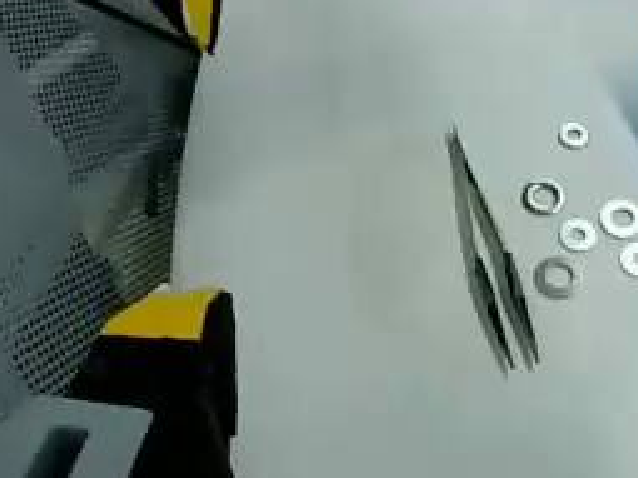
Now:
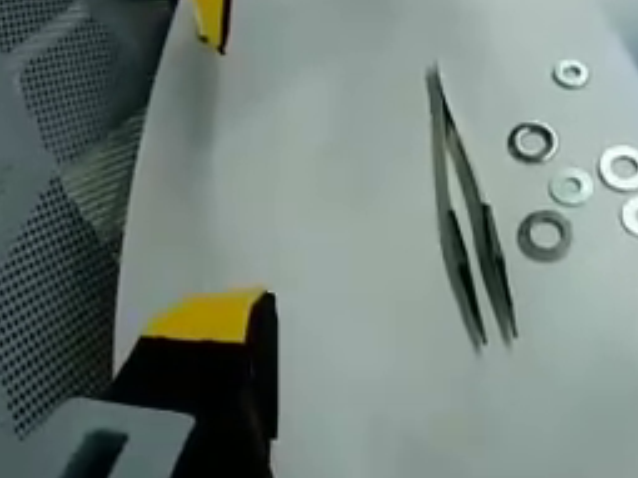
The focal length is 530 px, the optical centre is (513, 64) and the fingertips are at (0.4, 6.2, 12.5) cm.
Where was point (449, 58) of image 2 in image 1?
[465, 120]
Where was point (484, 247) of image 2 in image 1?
[507, 288]
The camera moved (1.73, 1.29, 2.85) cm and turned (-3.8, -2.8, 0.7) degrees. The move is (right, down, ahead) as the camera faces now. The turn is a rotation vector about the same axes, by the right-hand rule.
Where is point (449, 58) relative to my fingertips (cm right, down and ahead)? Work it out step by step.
Same point in image 1: (465, 120)
Lens distortion: small
With the camera's turn undone = (465, 120) rotated by (3.8, 2.8, -0.7) degrees = (492, 85)
Shift in x = 492 - 449 = 43 px
Pixels from centre = 492 - 513 = -21 px
Depth = (focal length · move right - pixels from centre · move ahead) / shift = (530 · 1.73 - (-21) · 2.85) / 43 = (916.9 - (-59.85)) / 43 = 976.75 / 43 = 22.7 cm
Right of the camera = (x - centre x) · depth / focal length = (449 - 513) · 22.7 / 530 = -2.7 cm
Down from the camera = (y - centre y) · depth / focal length = (58 - 64) · 22.7 / 530 = -0.3 cm
Offset = (right, down, depth) - fingertips = (-2.7, -0.3, 22.7) - (0.4, 6.2, 12.5) = (-3.1, -6.5, 10.2) cm
Between the fingers? no
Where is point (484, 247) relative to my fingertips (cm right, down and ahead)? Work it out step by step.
Same point in image 1: (507, 288)
Lens distortion: large, but it mostly cancels out here
With the camera's turn undone = (507, 288) rotated by (3.8, 2.8, -0.7) degrees = (535, 248)
Shift in x = 535 - 484 = 51 px
Pixels from centre = 535 - 513 = 22 px
Depth = (focal length · move right - pixels from centre · move ahead) / shift = (530 · 1.73 - 22 · 2.85) / 51 = (916.9 - 62.7) / 51 = 854.2 / 51 = 16.7 cm
Right of the camera ≈ -1.0 cm
Down from the camera ≈ 6.0 cm
Offset = (right, down, depth) - fingertips = (-1.0, 6.0, 16.7) - (0.4, 6.2, 12.5) = (-1.4, -0.2, 4.2) cm
Between the fingers? no
